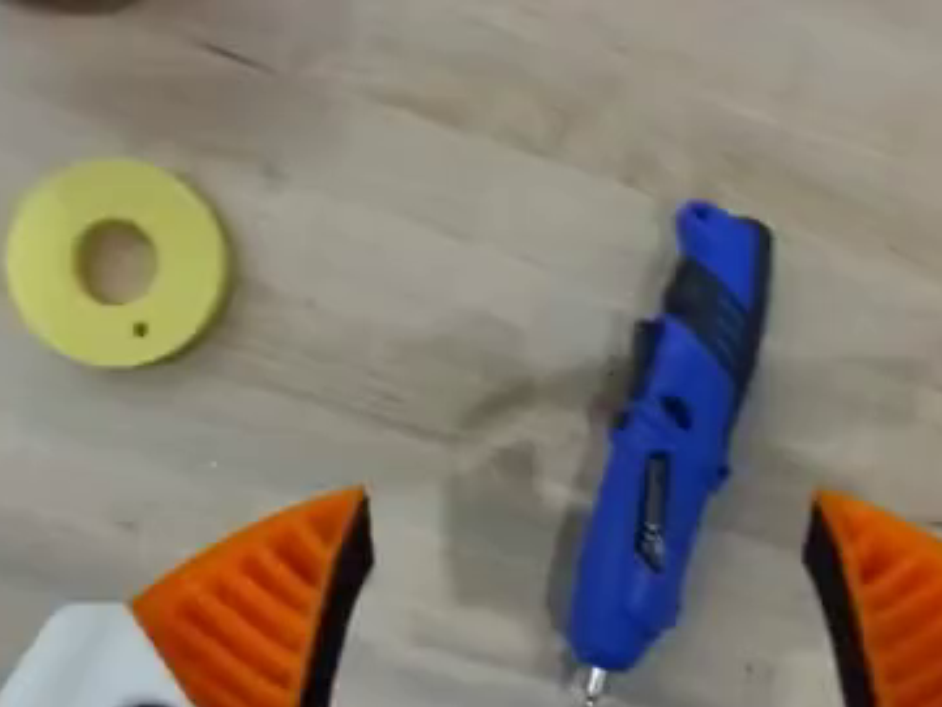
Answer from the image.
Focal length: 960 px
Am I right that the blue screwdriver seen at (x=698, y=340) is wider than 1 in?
Yes
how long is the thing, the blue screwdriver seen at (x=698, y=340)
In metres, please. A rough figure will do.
0.20 m
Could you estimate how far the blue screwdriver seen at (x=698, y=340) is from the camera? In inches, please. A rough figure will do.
16 in
